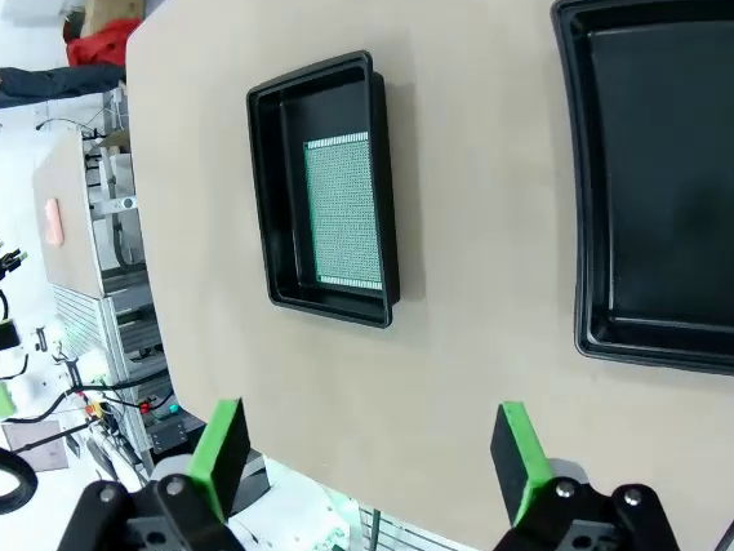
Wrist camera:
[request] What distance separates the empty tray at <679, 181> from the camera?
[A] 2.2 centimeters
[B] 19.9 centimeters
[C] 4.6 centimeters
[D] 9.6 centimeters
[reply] B
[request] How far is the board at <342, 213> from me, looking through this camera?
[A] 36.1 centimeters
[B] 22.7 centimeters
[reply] A
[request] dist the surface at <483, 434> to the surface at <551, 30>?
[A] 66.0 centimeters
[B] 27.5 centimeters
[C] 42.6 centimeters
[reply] B
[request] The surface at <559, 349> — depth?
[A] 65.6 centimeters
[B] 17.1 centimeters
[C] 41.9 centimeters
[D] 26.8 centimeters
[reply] D
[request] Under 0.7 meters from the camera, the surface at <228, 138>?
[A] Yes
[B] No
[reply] A
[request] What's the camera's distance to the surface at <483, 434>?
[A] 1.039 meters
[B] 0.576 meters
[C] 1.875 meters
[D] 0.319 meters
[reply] D
